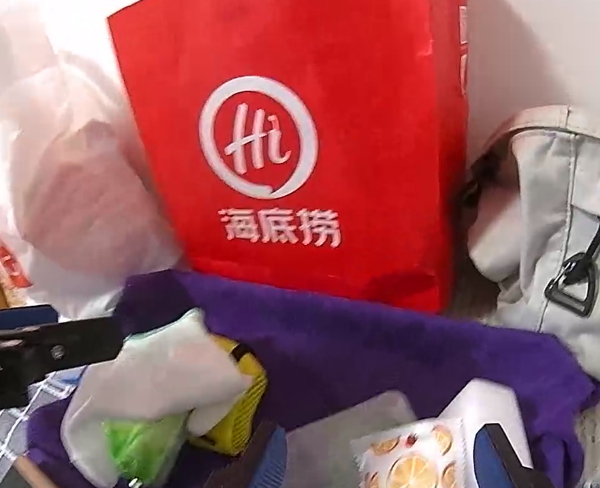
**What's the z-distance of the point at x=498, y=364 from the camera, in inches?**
9.1 in

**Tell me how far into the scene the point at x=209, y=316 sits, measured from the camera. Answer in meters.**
0.352 m

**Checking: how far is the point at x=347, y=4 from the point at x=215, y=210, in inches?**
7.0 in

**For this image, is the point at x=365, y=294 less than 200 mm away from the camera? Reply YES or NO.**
NO

